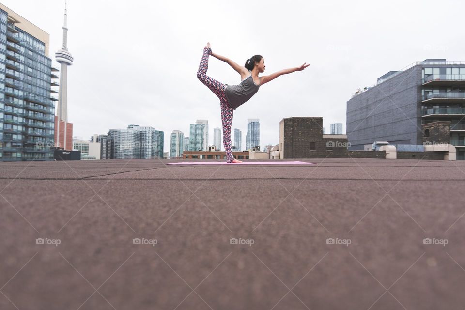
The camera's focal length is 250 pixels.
Query: What's the camera depth reading for the patterned leggings?
A: 11.48 meters B: 2.55 meters C: 1.20 meters D: 5.41 meters
Result: B: 2.55 meters
Query: distance camera the woman
A: 9.53 meters B: 4.80 meters C: 2.42 meters
Result: C: 2.42 meters
Query: Find the depth of the spot at [253, 81].
A: 0.75 meters B: 4.28 meters C: 1.34 meters D: 2.40 meters
Result: D: 2.40 meters
